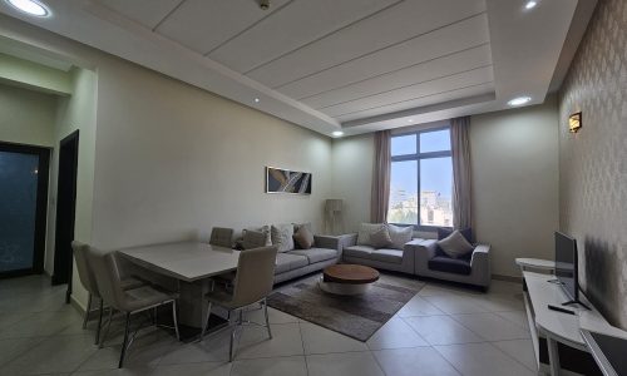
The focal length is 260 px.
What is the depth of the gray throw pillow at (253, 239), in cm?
343.2
